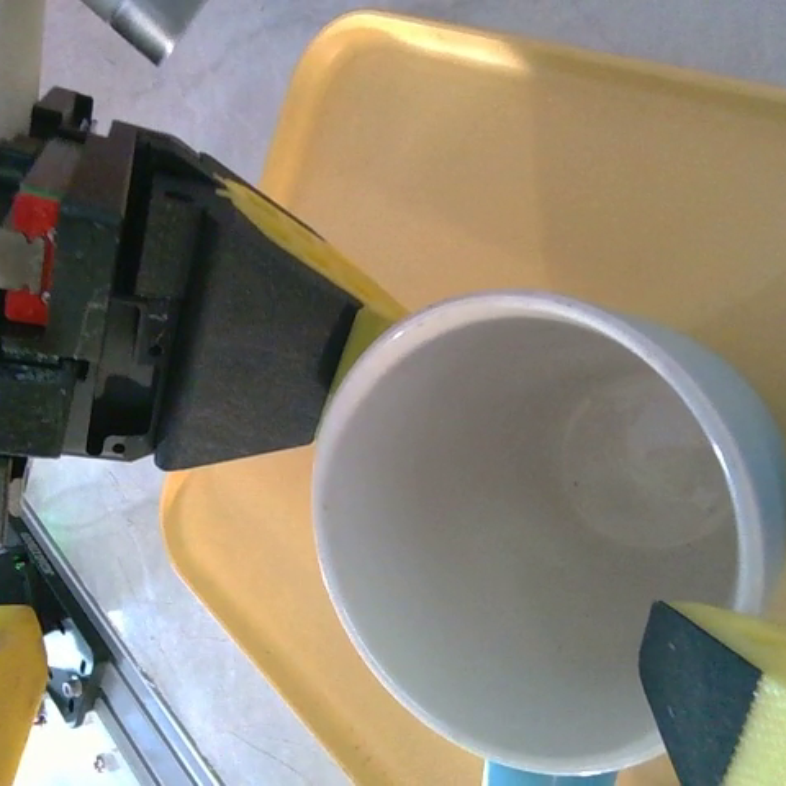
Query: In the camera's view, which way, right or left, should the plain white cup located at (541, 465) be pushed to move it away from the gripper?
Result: Right
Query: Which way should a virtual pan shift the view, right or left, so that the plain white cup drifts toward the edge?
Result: Left
